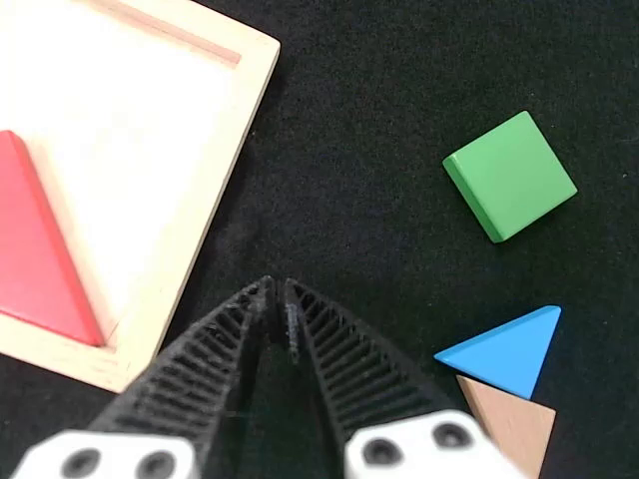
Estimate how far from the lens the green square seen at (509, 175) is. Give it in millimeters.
162
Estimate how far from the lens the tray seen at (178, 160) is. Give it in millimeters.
151
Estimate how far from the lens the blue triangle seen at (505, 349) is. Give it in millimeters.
155
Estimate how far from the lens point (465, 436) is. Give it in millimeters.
79
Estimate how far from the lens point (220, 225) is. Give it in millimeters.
152
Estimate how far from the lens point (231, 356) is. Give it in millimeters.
101
